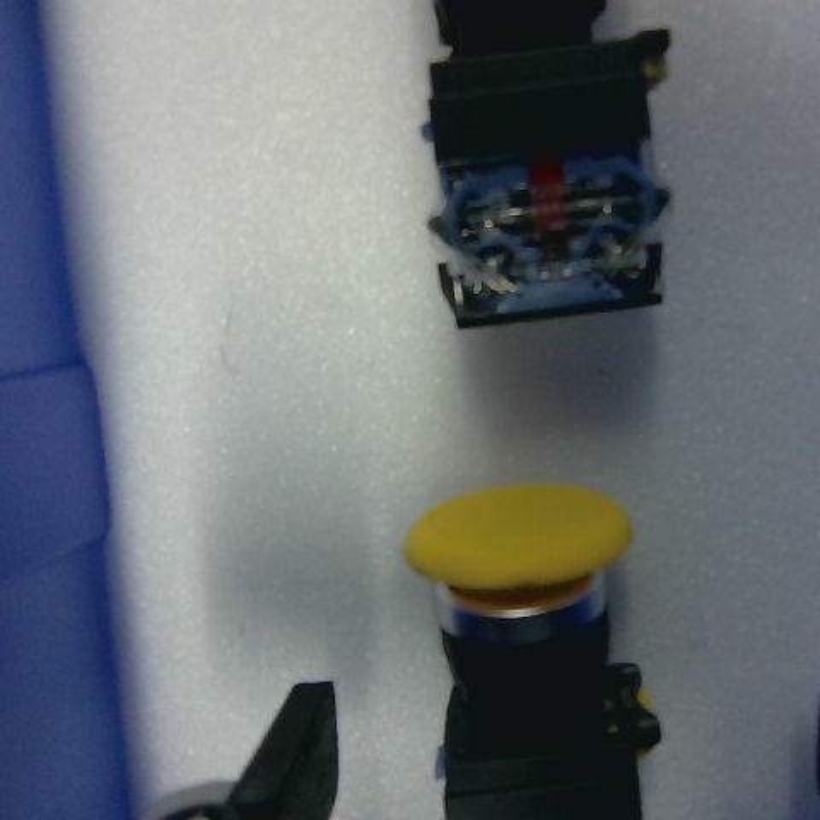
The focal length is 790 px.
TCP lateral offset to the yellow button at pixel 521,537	1.3 cm left.
